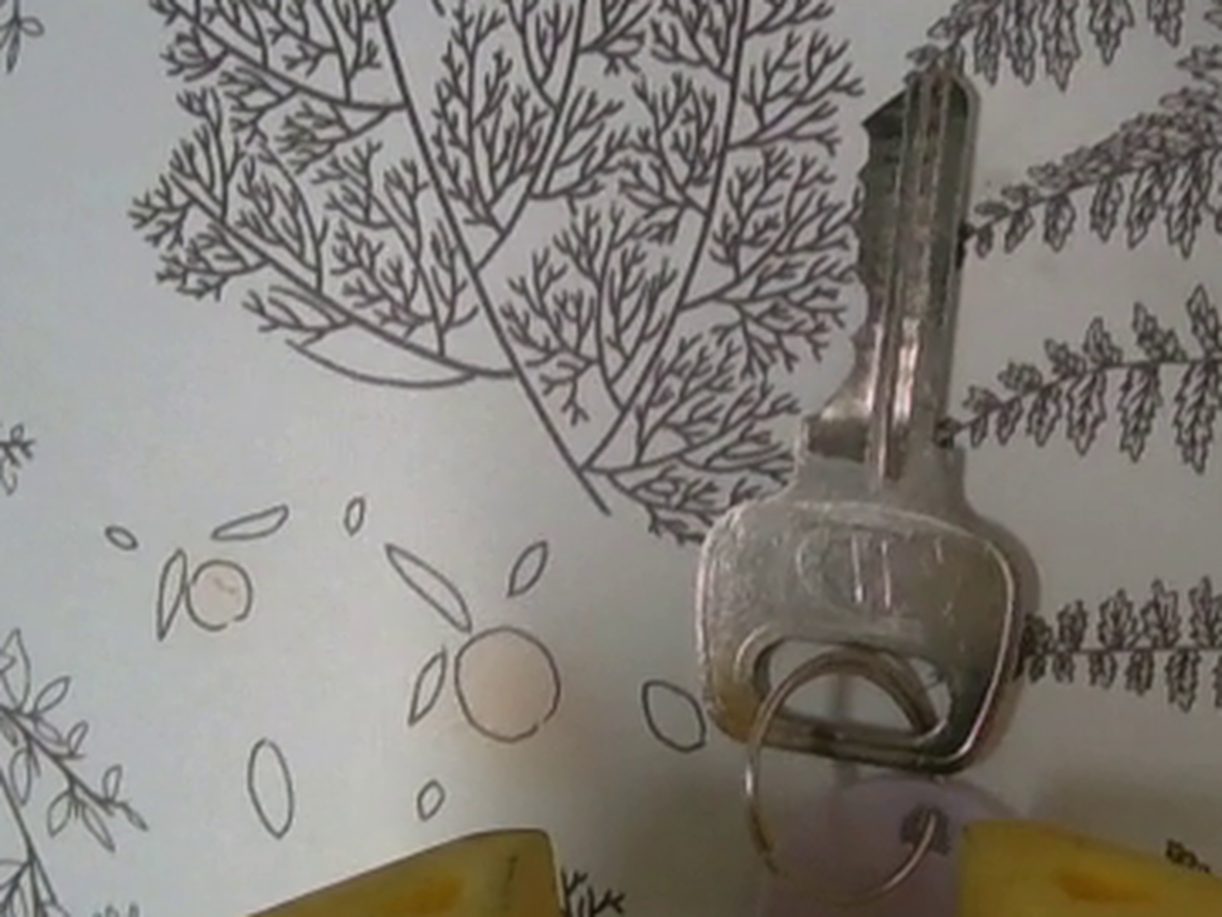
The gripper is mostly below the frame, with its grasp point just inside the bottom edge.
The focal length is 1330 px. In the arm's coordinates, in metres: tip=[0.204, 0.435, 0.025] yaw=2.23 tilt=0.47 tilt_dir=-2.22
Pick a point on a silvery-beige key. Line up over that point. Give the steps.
Silvery-beige key: pixel (870, 555)
Going straight down, the gripper lands at: (772, 839)
Gap right in the picture: about 0.009 m
Gap up in the picture: about 0.022 m
Picture right, in the arm's axes = (cos(yaw), sin(yaw)) = (cos(2.23), sin(2.23)) = (-0.612, 0.790)
Picture up, in the arm's axes = (-sin(yaw), cos(yaw)) = (-0.790, -0.612)
Move = gap right * picture right + gap up * picture up = 0.009 * (-0.612, 0.790) + 0.022 * (-0.790, -0.612) = (-0.023, -0.006) m
Target = tip + move = (0.204, 0.435) + (-0.023, -0.006) = (0.181, 0.429) m
Distance to move = sqrt((-0.023)^2 + (-0.006)^2) = 0.024 m
Lined up before moving (within 0.02 m)? 0.024 >= 0.02, so no
